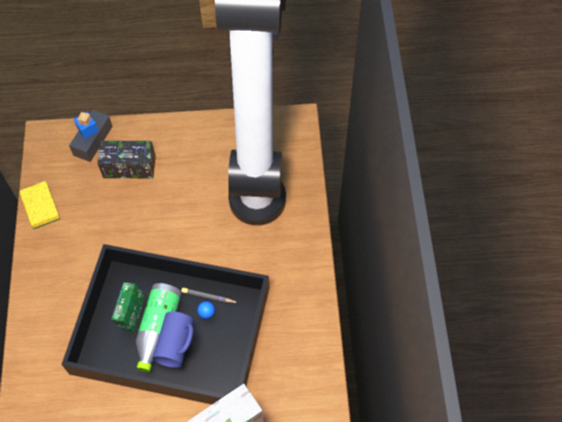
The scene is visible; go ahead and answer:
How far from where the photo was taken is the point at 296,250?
6.657ft

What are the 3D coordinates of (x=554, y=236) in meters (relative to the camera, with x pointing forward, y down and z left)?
(2.822, 0.088, -0.929)

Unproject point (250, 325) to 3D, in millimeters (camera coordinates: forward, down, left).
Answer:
(1935, 267, 71)

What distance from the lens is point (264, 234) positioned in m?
2.050

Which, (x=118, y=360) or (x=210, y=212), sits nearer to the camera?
(x=118, y=360)

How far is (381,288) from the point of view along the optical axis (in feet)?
6.147

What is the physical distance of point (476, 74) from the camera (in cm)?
314.9

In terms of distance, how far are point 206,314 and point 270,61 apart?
0.605m

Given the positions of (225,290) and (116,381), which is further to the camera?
(225,290)

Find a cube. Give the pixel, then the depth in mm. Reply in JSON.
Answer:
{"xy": [86, 129], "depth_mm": 2104}

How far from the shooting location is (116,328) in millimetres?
1935

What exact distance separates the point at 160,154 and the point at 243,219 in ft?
0.994

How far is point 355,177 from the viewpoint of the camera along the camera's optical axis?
2255 mm

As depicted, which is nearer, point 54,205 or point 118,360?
point 118,360

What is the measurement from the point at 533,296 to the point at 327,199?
75.8cm

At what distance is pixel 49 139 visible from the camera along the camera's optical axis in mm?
2189

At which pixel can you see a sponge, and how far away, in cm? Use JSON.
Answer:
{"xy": [39, 205], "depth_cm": 206.6}

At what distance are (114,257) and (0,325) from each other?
0.583 metres

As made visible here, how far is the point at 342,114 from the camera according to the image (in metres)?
3.068
